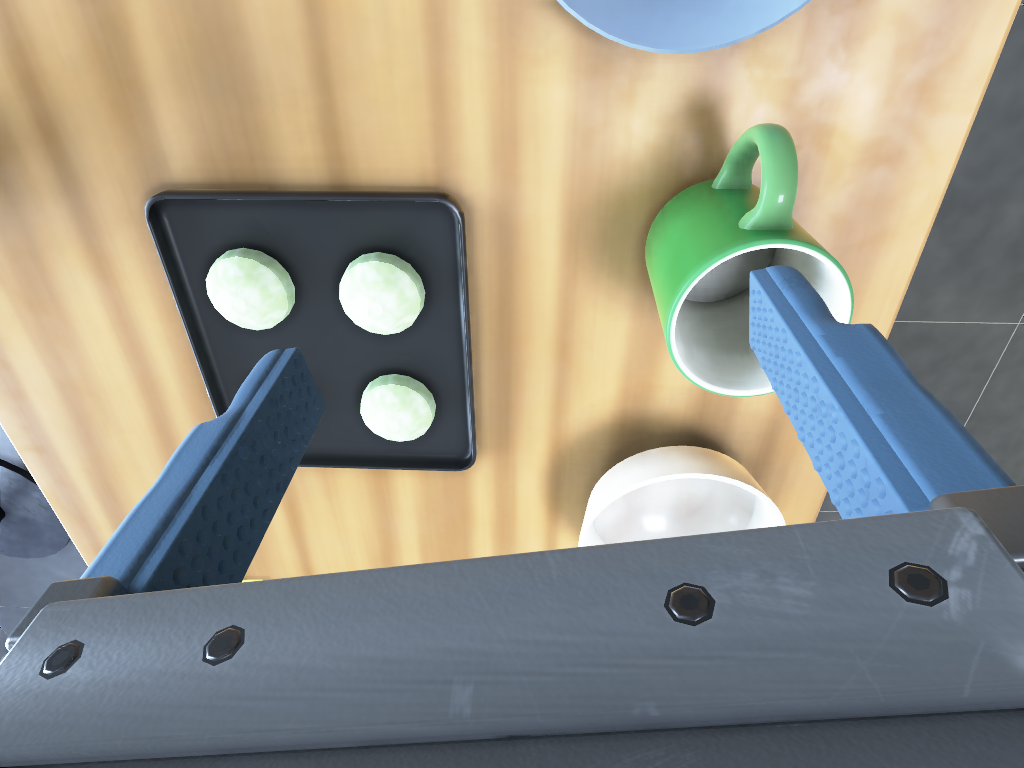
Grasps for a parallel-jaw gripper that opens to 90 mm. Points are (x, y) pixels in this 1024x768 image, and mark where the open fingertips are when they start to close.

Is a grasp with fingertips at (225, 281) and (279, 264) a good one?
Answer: No

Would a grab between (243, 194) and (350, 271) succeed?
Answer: No

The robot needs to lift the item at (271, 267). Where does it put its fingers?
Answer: [[209, 239], [307, 318]]

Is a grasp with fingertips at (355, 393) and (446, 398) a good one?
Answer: Yes

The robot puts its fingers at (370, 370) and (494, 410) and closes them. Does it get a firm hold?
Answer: No

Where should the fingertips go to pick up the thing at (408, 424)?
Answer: [[351, 379], [450, 412]]

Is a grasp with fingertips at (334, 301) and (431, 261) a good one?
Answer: Yes

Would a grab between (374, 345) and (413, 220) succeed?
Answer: Yes

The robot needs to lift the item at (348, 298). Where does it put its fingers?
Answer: [[332, 256], [438, 311]]

